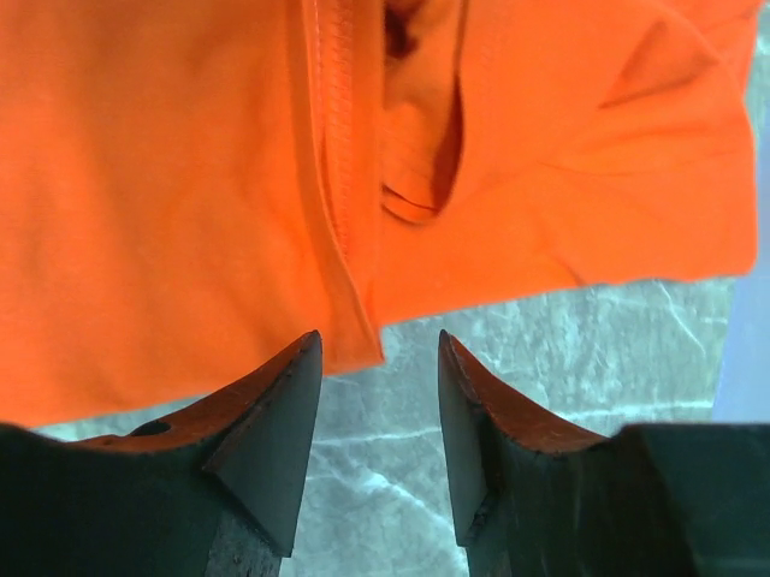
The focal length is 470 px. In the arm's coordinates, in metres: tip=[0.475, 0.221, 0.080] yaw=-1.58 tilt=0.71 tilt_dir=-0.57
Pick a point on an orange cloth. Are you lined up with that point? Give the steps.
Orange cloth: pixel (236, 174)
Spot straight below the gripper: (338, 305)
Offset right in the image ≈ -0.032 m
Offset up in the image ≈ 0.051 m
Image right, in the arm's axes = (cos(yaw), sin(yaw)) = (cos(-1.58), sin(-1.58)) = (-0.009, -1.000)
Image up, in the arm's axes = (-sin(yaw), cos(yaw)) = (1.000, -0.009)
Move = offset right · image right + offset up · image up = -0.032 · (-0.009, -1.000) + 0.051 · (1.000, -0.009) = (0.051, 0.032) m
Goal = tip + move = (0.475, 0.221) + (0.051, 0.032) = (0.526, 0.253) m
Length of the move = √(0.051² + 0.032²) = 0.060 m
Lined up (within 0.02 m)? 0.060 ≥ 0.02, so no
